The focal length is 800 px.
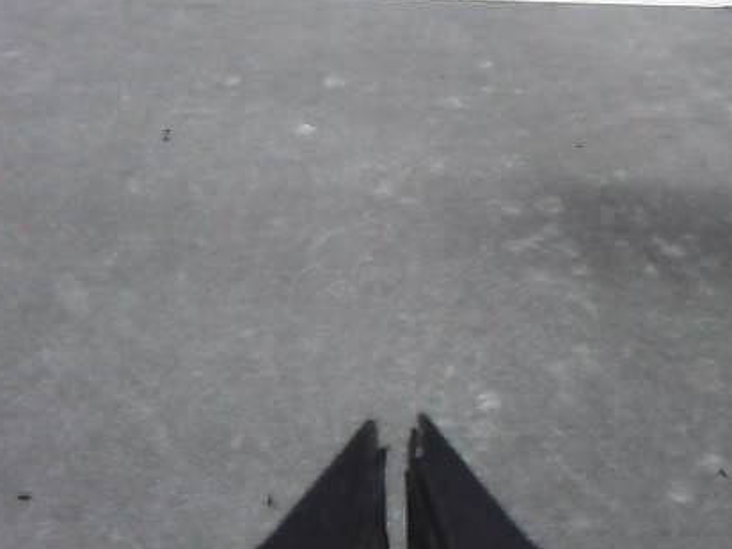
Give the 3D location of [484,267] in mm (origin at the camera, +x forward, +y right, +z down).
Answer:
(364, 54, -3)

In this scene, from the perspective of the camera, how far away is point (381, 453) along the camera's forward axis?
0.11m

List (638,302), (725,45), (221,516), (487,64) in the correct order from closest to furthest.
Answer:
1. (221,516)
2. (638,302)
3. (487,64)
4. (725,45)

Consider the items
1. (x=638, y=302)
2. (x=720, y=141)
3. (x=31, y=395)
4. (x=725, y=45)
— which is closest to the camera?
(x=31, y=395)

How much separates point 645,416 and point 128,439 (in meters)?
0.18

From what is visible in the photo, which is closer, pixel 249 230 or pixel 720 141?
pixel 249 230

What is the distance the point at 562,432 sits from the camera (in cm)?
28.1

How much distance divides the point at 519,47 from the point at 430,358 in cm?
37.0

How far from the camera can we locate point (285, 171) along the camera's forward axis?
0.43 m

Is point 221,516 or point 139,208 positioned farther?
point 139,208

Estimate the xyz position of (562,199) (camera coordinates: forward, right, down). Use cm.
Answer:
(41.7, 10.3, -3.9)

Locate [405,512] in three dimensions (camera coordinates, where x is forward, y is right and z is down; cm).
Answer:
(11.2, 0.6, 3.3)

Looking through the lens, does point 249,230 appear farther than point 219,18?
No

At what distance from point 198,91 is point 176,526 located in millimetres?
332

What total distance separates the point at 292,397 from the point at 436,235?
5.00 inches

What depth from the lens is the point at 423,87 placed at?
0.53m

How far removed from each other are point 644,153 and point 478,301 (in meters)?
0.19

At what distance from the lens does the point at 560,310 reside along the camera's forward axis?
33.9 cm

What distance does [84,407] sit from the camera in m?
0.28

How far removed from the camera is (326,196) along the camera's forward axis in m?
0.41

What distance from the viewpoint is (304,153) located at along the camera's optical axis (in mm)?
449

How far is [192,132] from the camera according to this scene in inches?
18.31

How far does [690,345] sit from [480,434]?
0.10 metres
